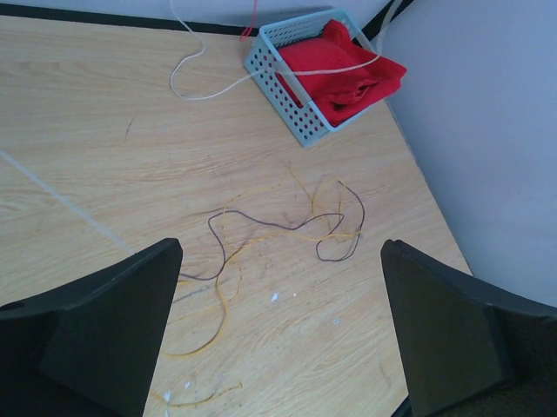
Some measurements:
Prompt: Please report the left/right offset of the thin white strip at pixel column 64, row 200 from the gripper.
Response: 23.4cm to the left

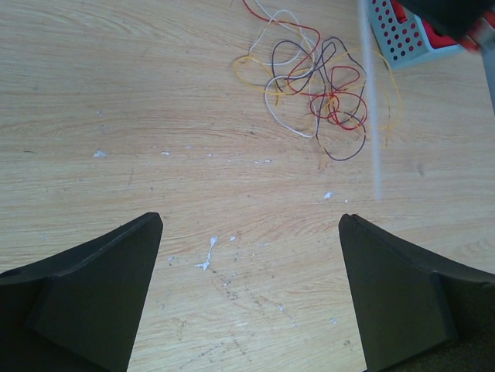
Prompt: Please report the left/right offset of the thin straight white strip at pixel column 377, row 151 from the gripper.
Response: 21.8cm to the right

